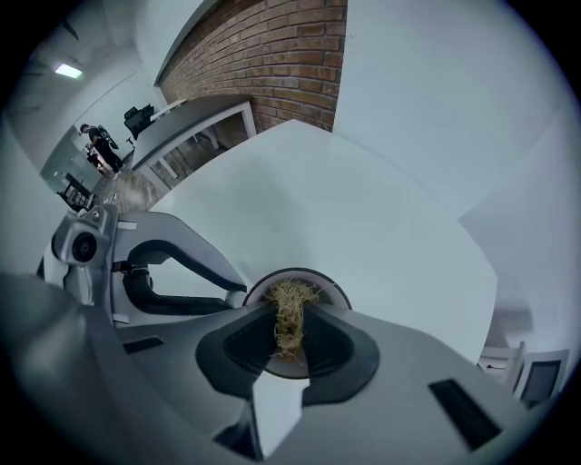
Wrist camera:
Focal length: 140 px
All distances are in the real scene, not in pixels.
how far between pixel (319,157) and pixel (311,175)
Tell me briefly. Just about 66mm.
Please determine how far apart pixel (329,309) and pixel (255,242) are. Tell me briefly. 149mm
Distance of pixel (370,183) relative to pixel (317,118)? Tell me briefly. Roughly 481mm.
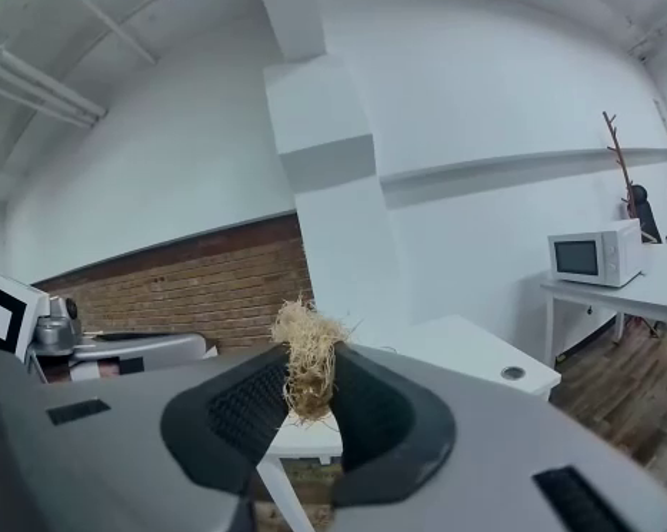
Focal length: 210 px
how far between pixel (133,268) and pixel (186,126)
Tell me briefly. Just about 1063mm.
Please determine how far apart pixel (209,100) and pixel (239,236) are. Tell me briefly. 905mm
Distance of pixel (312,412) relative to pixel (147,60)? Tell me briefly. Roughly 2427mm.
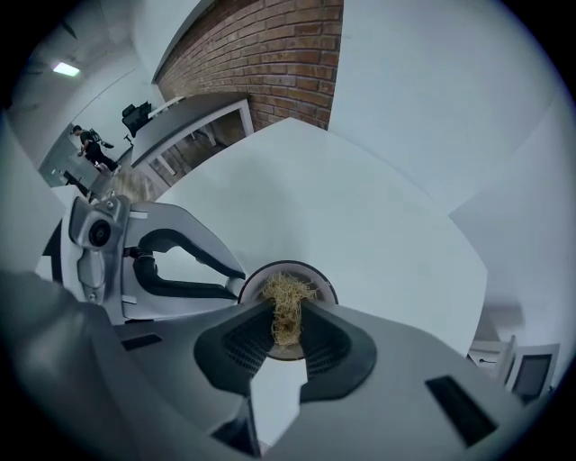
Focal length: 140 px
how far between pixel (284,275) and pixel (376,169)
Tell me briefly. Just about 327mm.
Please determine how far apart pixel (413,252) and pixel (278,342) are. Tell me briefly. 267mm
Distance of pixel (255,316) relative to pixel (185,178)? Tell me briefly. Roughly 362mm.
